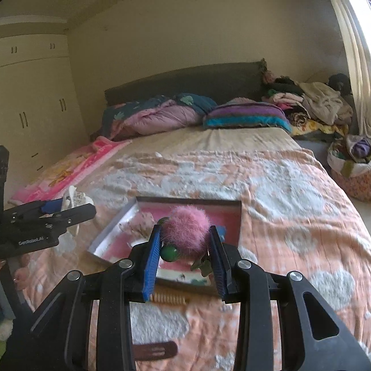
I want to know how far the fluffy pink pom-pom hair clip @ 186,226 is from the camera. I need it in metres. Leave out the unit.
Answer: 0.121
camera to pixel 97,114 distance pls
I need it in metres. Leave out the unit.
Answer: 2.432
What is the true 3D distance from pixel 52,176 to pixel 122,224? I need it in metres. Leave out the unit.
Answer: 0.959
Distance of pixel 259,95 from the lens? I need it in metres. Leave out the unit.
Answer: 1.683
